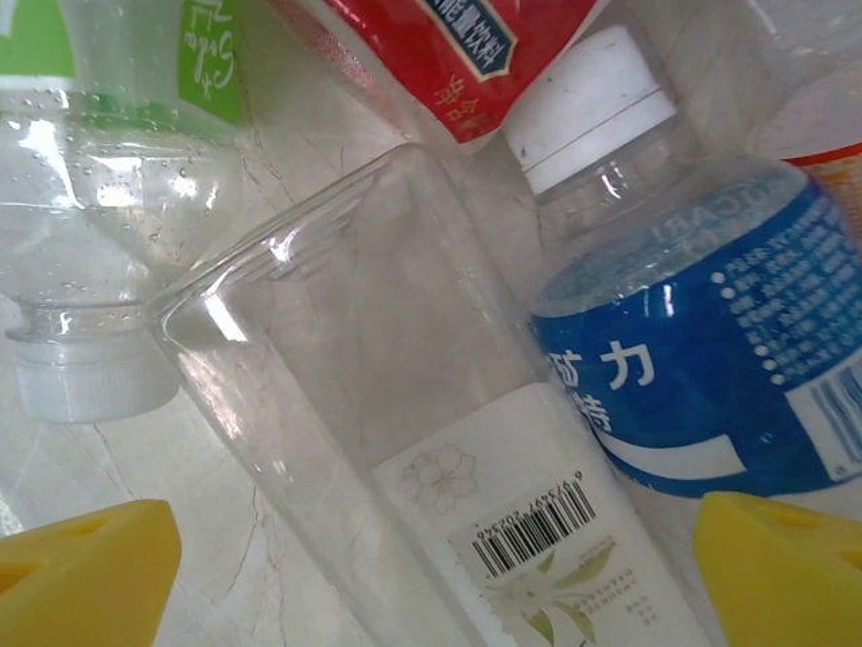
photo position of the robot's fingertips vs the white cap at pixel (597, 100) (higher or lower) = lower
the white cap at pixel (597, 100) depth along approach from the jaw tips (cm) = 3.4
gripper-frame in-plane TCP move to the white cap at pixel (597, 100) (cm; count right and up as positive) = [+2.9, +6.7]
